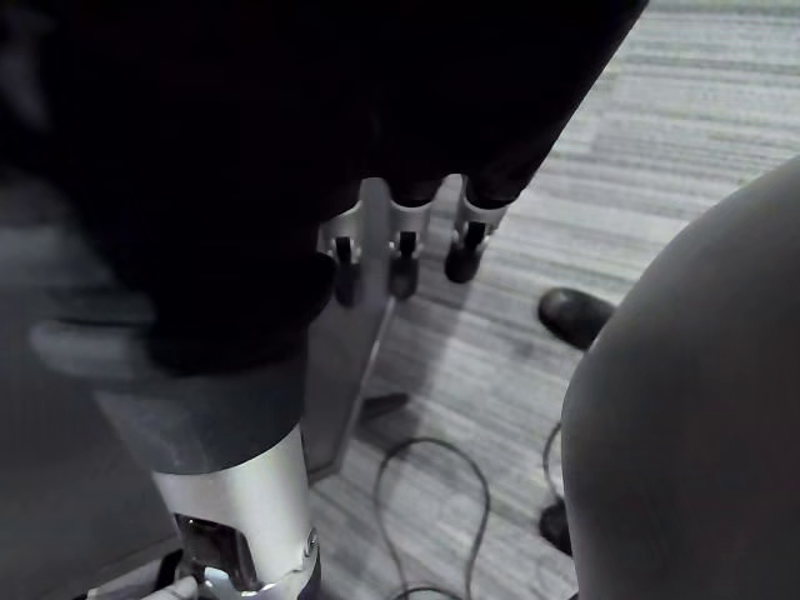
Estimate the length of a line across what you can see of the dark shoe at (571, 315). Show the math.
Real span ≈ 7.3 cm
Edge pixels: (560, 339), (583, 292)
Apparent span = √((583 - 560)² + (339 - 292)²) = 52 px
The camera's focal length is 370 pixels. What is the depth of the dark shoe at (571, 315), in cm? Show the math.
Depth = focal length · real span / apparent span = 370 · 7.3 / 52 = 51.9 cm
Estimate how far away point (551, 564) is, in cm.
54.8
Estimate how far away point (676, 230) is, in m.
0.483
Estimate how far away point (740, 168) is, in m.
0.451
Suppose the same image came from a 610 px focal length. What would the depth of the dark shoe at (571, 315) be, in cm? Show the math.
Depth = focal length · real span / apparent span = 610 · 7.3 / 52 = 85.6 cm
